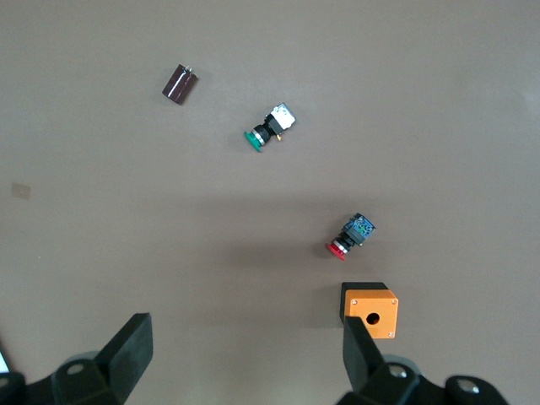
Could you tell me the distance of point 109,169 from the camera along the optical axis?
53.1 centimetres

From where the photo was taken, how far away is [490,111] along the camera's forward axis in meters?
0.526

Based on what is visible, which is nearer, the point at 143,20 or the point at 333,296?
the point at 143,20

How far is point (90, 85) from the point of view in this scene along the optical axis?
1.663 feet

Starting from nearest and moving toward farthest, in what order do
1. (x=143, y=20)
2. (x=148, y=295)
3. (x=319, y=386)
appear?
(x=143, y=20), (x=148, y=295), (x=319, y=386)

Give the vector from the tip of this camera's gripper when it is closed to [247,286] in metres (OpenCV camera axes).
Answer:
(-0.032, 0.086, 0.411)

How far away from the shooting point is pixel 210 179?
53.8 centimetres

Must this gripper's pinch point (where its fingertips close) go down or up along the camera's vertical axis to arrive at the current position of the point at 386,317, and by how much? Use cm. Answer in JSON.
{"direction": "down", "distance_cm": 12.4}

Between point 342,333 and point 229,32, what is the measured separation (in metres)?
0.545

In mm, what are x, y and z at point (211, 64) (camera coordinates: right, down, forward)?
(-94, -216, 504)

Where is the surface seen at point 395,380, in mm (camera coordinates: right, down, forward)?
(38, 55, 100)

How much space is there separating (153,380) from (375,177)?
0.545 m

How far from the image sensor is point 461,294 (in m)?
0.585

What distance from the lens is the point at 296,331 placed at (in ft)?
1.944

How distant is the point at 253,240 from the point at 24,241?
0.392 metres

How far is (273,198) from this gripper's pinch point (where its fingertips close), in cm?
38.8

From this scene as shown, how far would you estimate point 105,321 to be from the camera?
582 millimetres

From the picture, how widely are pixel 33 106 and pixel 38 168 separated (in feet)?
0.319

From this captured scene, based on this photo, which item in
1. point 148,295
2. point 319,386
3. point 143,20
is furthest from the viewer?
point 319,386

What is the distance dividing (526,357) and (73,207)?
2.825 feet

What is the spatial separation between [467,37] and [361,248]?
374mm

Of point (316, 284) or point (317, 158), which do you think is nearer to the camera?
point (317, 158)

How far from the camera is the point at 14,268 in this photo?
56.0 cm

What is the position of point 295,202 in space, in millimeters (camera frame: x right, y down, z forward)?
(39, -3, 548)

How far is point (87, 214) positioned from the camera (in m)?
0.545

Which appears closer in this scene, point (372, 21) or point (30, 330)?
point (372, 21)

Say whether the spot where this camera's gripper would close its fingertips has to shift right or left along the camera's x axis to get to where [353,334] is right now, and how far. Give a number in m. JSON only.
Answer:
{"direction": "right", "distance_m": 0.043}
